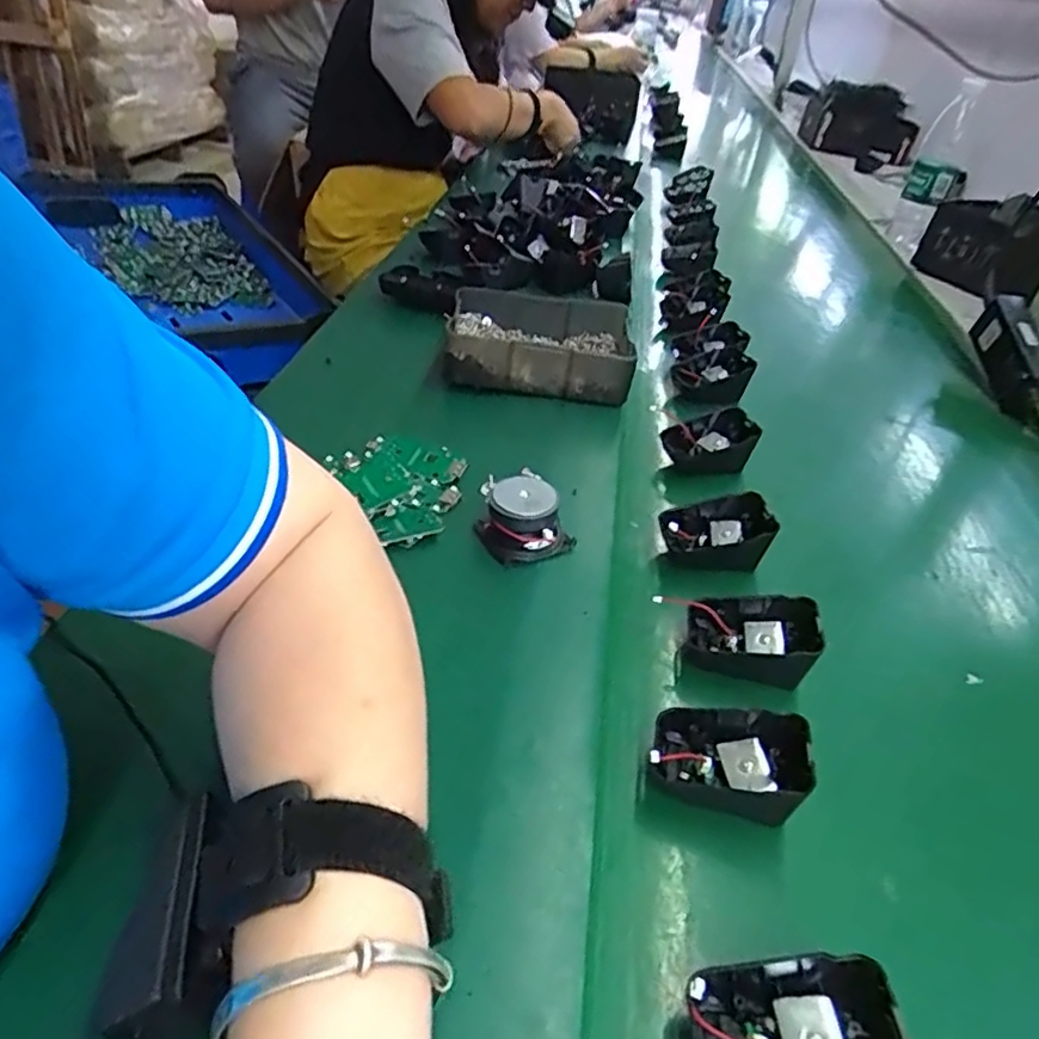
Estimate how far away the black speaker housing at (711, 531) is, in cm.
47.4
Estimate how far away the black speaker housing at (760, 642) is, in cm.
40.3
